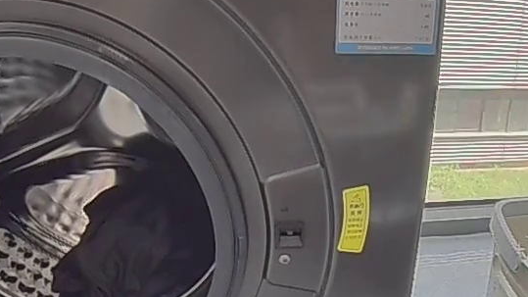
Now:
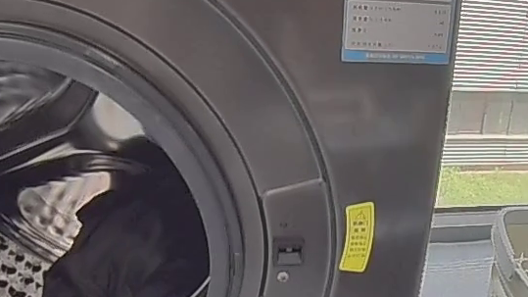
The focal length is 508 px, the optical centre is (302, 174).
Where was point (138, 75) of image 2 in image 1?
[145, 69]
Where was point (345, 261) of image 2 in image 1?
[343, 242]
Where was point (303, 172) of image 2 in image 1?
[301, 158]
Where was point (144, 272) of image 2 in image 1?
[151, 262]
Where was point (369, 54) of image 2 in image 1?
[361, 46]
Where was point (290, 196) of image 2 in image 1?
[290, 181]
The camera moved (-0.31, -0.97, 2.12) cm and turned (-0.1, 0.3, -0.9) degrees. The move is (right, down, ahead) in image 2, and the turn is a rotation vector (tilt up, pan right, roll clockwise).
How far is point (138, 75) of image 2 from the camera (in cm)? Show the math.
Same point in image 1: (145, 69)
Lens distortion: too large to triangulate
Depth: about 29.7 cm
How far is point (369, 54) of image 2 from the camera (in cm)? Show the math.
Same point in image 1: (361, 46)
Lens distortion: small
Corrected for the turn = (361, 46) rotated by (0.1, -0.3, 0.9) degrees = (360, 46)
Shift in x = 360 - 369 = -9 px, too small to triangulate
Depth: about 29.4 cm
